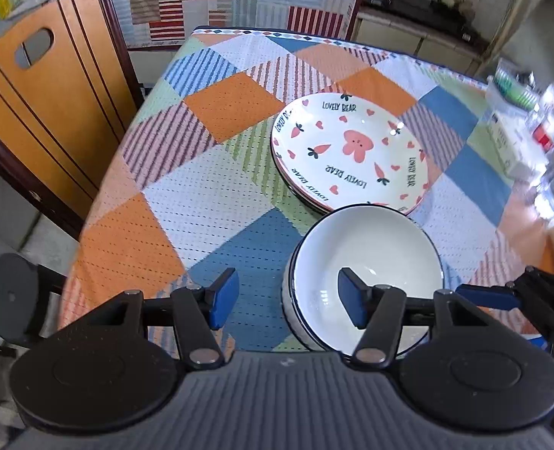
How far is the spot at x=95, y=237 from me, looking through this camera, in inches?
approximately 11.3 inches
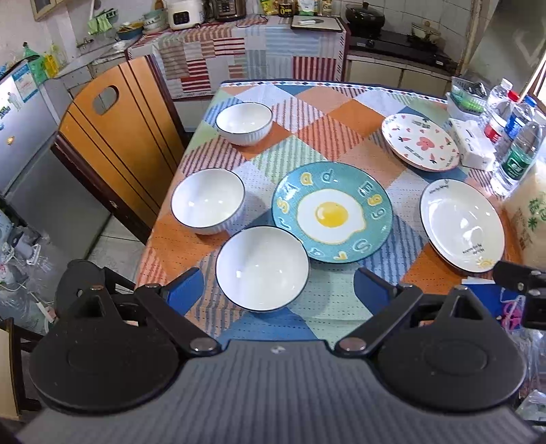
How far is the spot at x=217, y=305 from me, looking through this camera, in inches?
approximately 13.3 inches
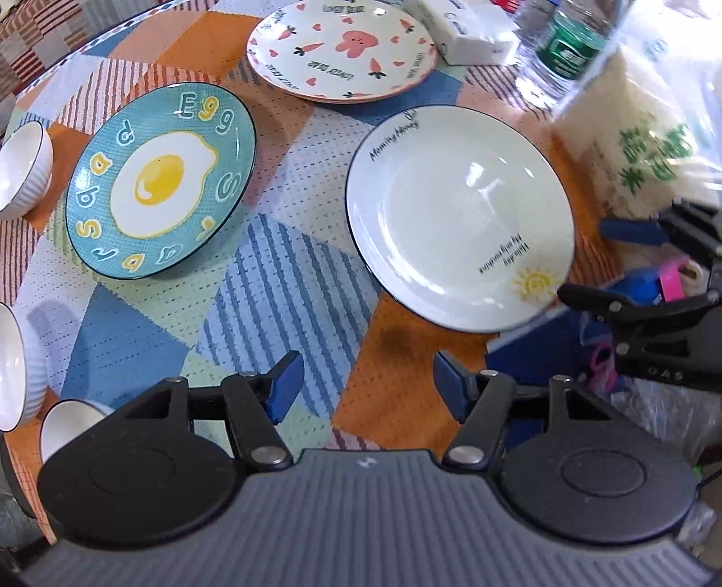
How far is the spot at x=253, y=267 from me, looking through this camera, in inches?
approximately 9.9 inches
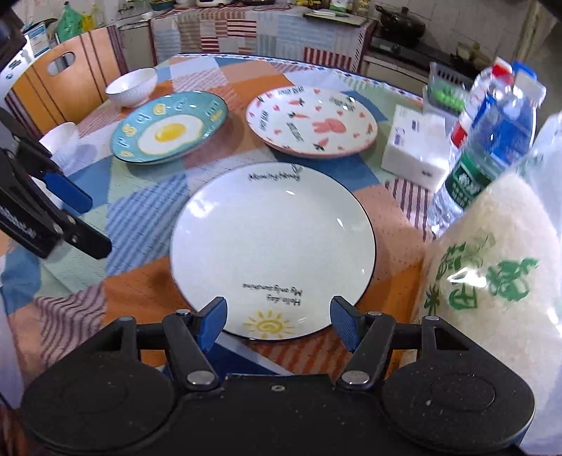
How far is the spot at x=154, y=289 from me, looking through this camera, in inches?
approximately 9.8 inches
